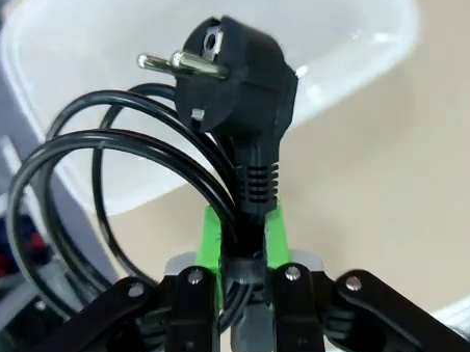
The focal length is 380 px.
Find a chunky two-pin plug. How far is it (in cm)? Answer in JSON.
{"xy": [236, 89], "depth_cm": 10.6}
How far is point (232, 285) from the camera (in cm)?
13.7
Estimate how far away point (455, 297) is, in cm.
42.1
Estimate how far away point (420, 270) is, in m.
0.42
